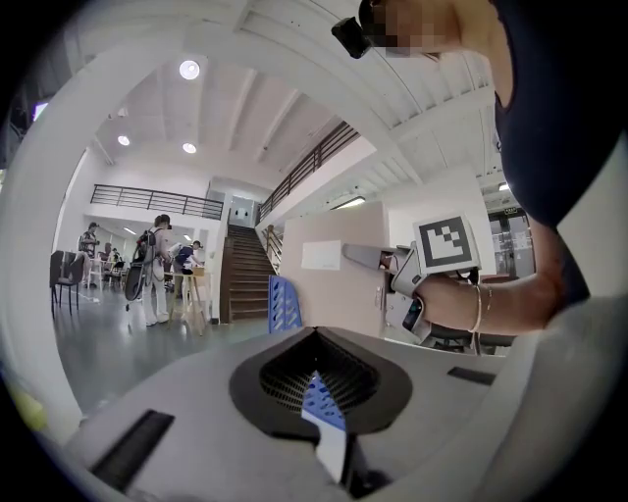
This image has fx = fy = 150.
(1) Looking at this photo, what's the depth of the folder @ (334, 280) (inches)? Roughly is fine. Return JSON.
Solution: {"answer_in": 10}
(2) How far is the file holder @ (282, 305) away from the folder @ (334, 280) (inches)? Roughly is fine. Return JSON.
Solution: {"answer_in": 6}
(3) Is the file holder @ (282, 305) more than 6 in from where the picture was taken? Return JSON.
Solution: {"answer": true}
(4) In terms of depth, which comes first from the camera: the spot at (275, 208) or the spot at (312, 296)? Return JSON.
Solution: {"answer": "spot at (312, 296)"}
